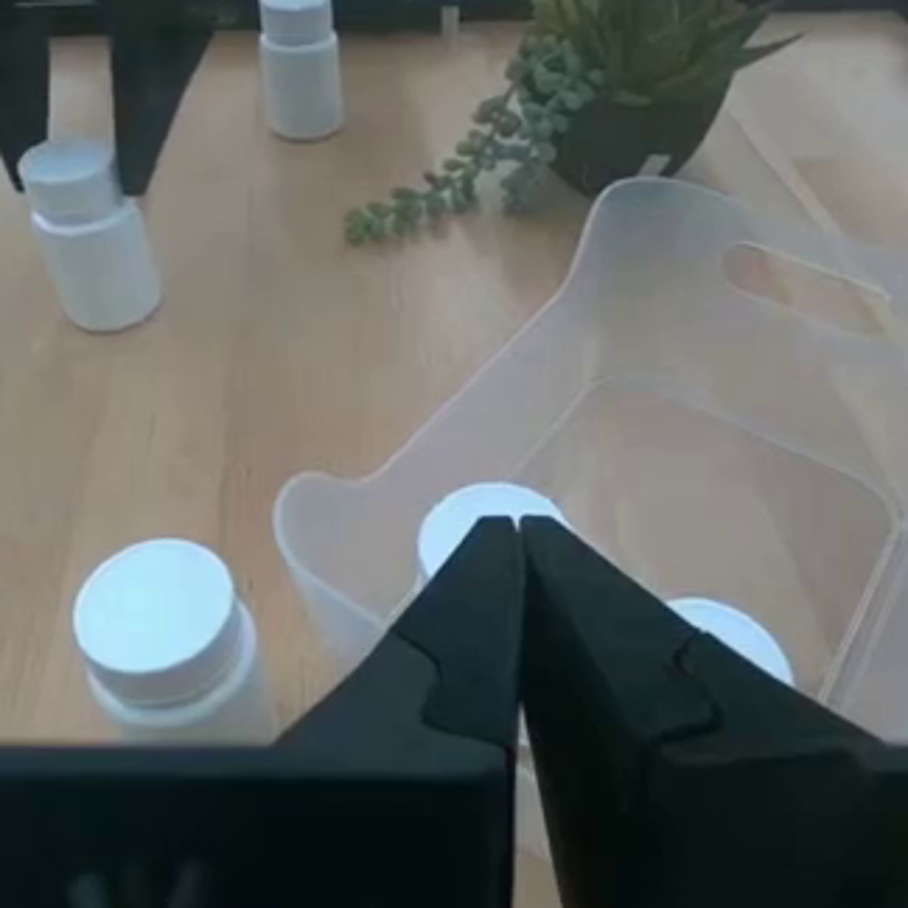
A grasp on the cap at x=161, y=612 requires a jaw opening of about 3.4 cm.
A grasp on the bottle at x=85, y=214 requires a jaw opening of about 3.7 cm.
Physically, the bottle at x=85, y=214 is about 7.6 cm in length.
